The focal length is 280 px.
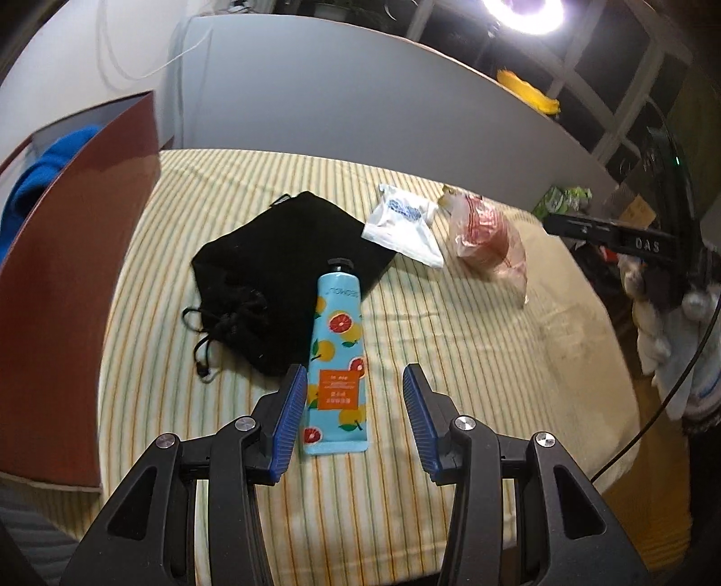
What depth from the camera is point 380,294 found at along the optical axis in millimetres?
206

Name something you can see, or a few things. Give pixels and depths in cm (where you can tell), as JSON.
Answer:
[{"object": "black drawstring pouch", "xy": [275, 275], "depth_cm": 15.6}, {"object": "blue fruit-print tube", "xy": [335, 365], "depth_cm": 14.5}, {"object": "brown open box", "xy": [76, 280]}, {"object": "white packet", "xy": [403, 225], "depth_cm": 24.5}]

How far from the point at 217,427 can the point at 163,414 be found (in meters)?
0.034

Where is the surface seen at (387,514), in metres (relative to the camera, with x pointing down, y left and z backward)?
(0.119, -0.018, -0.120)

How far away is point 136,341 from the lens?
0.439 ft

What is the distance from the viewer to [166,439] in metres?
0.062

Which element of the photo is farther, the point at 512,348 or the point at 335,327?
the point at 512,348

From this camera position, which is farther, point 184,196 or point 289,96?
point 289,96

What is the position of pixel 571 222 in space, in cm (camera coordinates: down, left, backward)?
(-5.7, -16.0, -15.4)

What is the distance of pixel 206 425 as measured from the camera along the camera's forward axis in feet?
0.404

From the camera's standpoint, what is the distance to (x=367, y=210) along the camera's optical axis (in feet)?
0.868

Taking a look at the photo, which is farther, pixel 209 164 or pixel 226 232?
pixel 209 164

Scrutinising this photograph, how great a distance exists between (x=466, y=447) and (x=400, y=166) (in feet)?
2.342

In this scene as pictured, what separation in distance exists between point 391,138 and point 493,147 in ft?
0.941

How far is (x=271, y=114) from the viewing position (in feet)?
1.669

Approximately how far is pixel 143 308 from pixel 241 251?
82 millimetres

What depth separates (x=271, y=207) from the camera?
211 mm

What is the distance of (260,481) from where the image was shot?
62 mm
